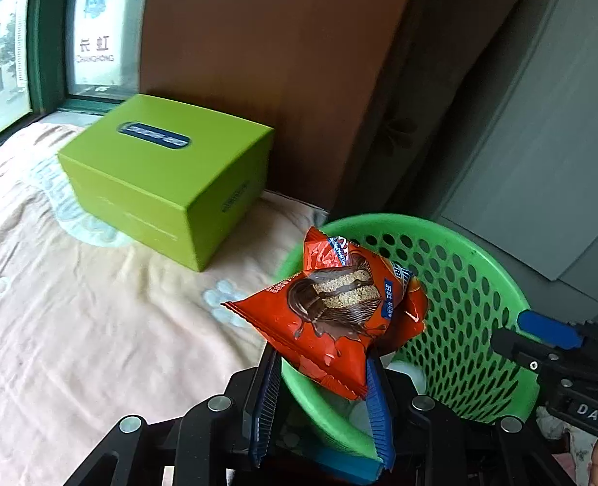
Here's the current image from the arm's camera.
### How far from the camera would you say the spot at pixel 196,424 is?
The depth is 6.3 cm.

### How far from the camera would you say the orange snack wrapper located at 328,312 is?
The depth is 11.5 cm.

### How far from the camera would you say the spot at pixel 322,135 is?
The depth is 31.4 cm.

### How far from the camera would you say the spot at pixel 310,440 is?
The depth is 35.3 cm.

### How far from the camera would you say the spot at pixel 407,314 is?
The depth is 13.0 cm.

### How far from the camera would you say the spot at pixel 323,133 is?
The depth is 31.2 cm.

